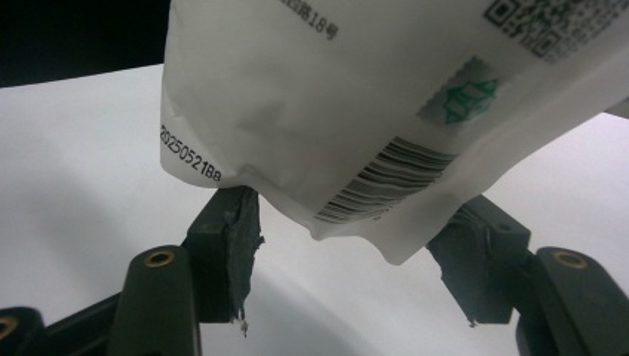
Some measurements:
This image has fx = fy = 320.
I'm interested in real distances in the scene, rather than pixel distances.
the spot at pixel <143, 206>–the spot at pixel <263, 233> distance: 71 mm
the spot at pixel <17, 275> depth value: 142 mm
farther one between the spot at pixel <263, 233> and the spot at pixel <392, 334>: the spot at pixel <263, 233>
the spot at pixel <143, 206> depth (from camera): 181 mm
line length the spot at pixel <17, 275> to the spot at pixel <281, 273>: 116 mm
